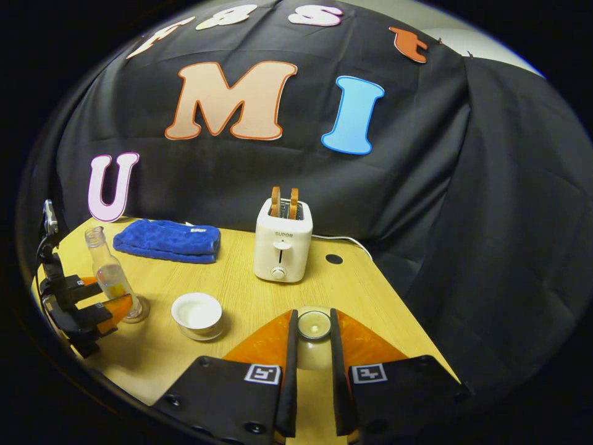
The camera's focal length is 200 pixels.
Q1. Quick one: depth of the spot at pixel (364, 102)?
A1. 494 millimetres or so.

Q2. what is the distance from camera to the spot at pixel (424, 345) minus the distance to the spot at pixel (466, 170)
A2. Depth difference is -236 millimetres.

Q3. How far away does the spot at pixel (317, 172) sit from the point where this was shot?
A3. 612 millimetres.

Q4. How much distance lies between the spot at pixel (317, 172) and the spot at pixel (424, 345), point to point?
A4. About 612 millimetres, straight-line.

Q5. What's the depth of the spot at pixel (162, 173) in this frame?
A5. The depth is 550 millimetres.

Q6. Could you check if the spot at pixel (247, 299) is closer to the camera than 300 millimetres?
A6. No.

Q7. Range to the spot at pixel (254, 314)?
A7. Approximately 355 millimetres.

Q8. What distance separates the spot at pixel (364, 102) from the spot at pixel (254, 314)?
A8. About 722 millimetres.

